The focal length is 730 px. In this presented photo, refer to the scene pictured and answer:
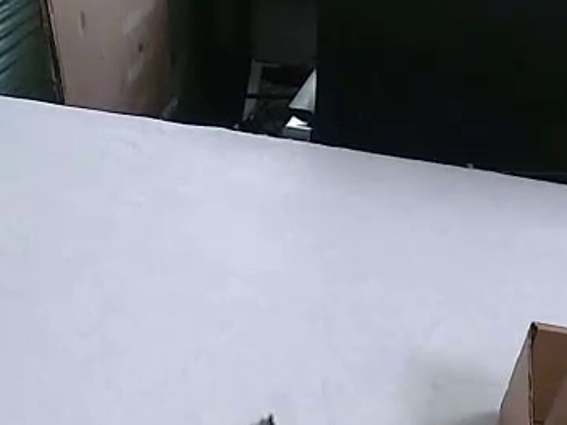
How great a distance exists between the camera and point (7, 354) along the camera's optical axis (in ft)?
1.275

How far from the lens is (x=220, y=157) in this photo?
57.1 centimetres

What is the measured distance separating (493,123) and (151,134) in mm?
328

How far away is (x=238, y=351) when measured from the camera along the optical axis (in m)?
0.396

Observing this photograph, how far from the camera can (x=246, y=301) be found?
1.412 ft

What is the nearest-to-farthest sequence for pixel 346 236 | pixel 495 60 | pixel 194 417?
1. pixel 194 417
2. pixel 346 236
3. pixel 495 60

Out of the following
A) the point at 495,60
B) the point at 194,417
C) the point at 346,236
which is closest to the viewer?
the point at 194,417

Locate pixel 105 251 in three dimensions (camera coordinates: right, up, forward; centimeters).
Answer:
(-11.1, -2.5, 46.7)

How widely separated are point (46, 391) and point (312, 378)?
5.30 inches

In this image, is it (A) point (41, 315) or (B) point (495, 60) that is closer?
(A) point (41, 315)

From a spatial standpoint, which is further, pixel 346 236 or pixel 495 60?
pixel 495 60

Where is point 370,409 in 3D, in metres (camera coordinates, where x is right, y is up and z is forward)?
(0.044, -0.101, 0.364)

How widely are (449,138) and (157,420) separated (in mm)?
469

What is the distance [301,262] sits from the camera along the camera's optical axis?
465 millimetres

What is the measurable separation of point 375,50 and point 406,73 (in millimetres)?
36

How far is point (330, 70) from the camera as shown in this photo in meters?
0.717

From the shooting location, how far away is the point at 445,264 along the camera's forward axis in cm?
46.9

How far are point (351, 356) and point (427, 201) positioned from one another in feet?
0.569

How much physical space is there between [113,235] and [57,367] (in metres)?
0.118

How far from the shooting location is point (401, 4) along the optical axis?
0.665 meters

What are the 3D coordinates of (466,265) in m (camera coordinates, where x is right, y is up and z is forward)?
(0.119, -0.034, 0.468)

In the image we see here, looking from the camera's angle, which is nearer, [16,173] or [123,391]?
[123,391]

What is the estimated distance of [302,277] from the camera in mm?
452
